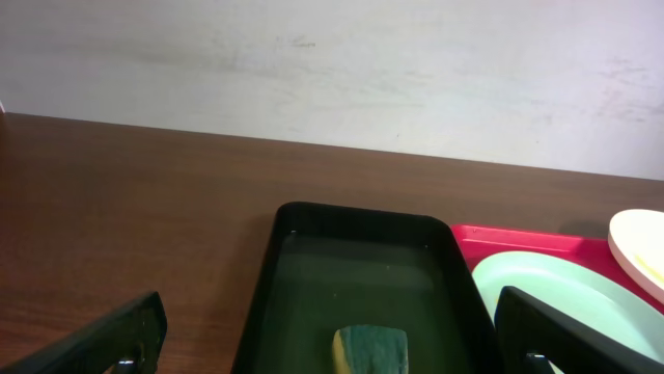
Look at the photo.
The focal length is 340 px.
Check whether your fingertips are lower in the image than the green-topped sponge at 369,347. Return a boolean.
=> False.
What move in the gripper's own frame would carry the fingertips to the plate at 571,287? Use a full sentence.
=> In the gripper's frame, the offset from the fingertips to the plate at 571,287 is 25.2 cm right, 17.8 cm down and 20.1 cm forward.
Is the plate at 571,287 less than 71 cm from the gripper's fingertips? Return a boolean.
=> true
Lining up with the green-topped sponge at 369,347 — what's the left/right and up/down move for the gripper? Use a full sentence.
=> Aligning the claw with the green-topped sponge at 369,347 in the end effector's frame takes 2.7 cm right and 13.7 cm down.
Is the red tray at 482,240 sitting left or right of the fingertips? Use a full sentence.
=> From the hand's current position, the red tray at 482,240 is to the right.
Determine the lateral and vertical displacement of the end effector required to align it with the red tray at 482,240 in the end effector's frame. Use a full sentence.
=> The in-plane displacement from the gripper axis to the red tray at 482,240 amounts to 18.4 cm right and 16.8 cm down.
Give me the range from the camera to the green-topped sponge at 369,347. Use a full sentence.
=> Relative to the camera, the green-topped sponge at 369,347 sits at a depth of 24.1 cm.
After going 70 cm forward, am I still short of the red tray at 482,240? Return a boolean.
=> false
